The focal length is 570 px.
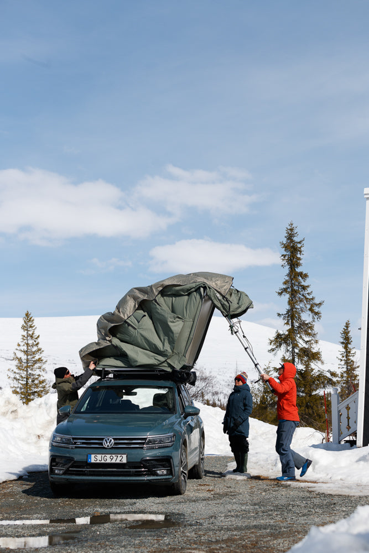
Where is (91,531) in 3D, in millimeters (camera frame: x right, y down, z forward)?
(-909, 2498, 5574)

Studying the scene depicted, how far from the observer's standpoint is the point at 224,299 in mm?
10117

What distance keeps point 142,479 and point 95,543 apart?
222cm

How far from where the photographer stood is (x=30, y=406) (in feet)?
55.8

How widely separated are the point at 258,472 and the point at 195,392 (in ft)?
109

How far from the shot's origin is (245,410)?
10609 millimetres

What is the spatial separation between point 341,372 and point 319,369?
60.2ft

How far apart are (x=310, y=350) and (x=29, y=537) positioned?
31122 mm

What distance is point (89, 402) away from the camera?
345 inches

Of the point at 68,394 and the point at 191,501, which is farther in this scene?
the point at 68,394

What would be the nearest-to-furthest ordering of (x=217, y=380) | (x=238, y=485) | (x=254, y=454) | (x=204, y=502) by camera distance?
(x=204, y=502), (x=238, y=485), (x=254, y=454), (x=217, y=380)

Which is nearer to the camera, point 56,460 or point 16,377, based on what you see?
point 56,460

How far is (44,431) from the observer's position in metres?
16.0

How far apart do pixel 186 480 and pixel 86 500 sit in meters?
1.53

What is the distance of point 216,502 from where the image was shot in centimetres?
733

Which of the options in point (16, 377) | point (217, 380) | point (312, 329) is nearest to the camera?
point (312, 329)

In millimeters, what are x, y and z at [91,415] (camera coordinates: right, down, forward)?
(-1365, 2024, 8320)

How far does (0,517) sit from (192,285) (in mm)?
4683

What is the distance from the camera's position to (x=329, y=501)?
23.5ft

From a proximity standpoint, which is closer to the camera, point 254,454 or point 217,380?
point 254,454

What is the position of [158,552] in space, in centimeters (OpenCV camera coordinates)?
(-21, 227, 468)

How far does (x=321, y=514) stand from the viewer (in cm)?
621

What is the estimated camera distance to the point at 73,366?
77500 mm
